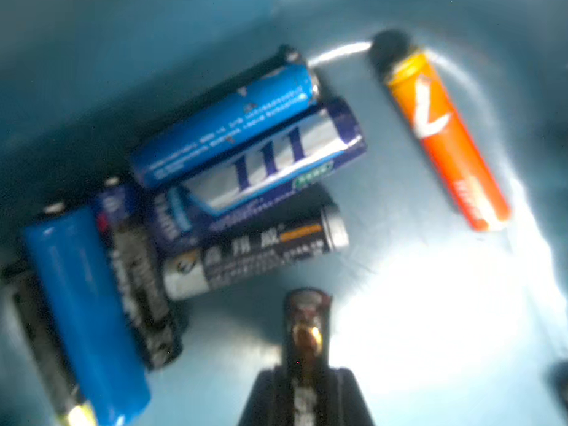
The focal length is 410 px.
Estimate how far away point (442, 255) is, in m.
0.105
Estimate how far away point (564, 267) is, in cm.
10.8
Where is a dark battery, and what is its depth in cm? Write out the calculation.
Location: (295, 239)
Endpoints: (163, 281), (343, 223)
Span in the image = √((343 - 163)² + (281 - 223)²) = 189 px
Real span ≈ 4.2 cm
Distance from the camera = focal length · real span / span in the image = 410 · 4.2 / 189 = 9.1 cm
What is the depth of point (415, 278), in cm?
10.6
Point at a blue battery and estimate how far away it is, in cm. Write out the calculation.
Location: (62, 241)
Endpoints: (52, 209), (124, 423)
Span in the image = √((124 - 52)² + (423 - 209)²) = 226 px
Real span ≈ 4.7 cm
Distance from the camera = focal length · real span / span in the image = 410 · 4.7 / 226 = 8.5 cm
